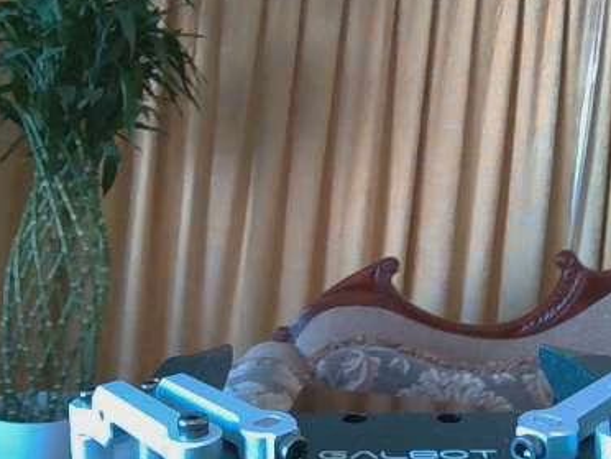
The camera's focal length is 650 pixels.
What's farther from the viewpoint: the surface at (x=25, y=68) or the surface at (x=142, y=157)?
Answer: the surface at (x=142, y=157)
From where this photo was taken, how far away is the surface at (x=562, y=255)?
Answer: 1.99 m
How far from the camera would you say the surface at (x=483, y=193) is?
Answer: 2.50 m
